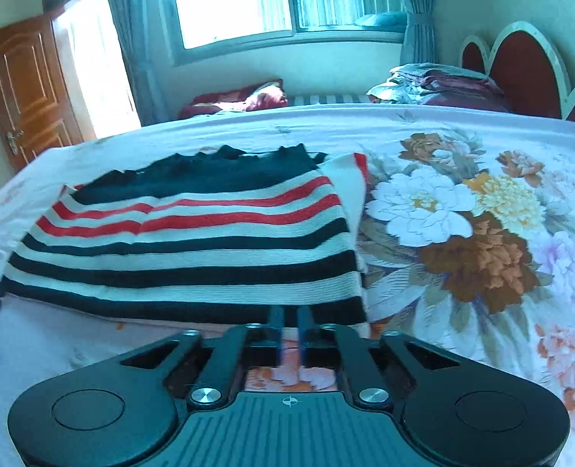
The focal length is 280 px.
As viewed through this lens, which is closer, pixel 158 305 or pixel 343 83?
pixel 158 305

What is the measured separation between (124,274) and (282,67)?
6.153 feet

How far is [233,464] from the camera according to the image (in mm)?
36

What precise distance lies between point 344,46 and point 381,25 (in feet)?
1.223

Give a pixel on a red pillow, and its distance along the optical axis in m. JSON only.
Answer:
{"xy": [237, 97], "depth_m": 1.634}

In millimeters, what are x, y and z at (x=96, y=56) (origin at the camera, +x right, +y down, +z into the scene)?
(-1997, -1876, 2043)

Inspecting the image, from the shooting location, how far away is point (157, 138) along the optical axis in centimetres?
55.6

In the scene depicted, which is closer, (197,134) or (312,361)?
(312,361)

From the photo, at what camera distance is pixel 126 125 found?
2.960m

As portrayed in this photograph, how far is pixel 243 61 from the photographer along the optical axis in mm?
1688

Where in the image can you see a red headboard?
(520, 60)

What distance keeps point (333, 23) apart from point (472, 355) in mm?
2138

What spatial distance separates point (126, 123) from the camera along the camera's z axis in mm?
2983

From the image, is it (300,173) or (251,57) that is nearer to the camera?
(300,173)

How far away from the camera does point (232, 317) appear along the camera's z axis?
0.635ft

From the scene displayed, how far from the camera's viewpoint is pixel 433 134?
41.4 centimetres

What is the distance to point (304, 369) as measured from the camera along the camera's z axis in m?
0.164

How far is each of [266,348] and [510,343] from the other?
180mm

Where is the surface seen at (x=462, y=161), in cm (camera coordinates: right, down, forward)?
(24.8, -10.5, 34.3)
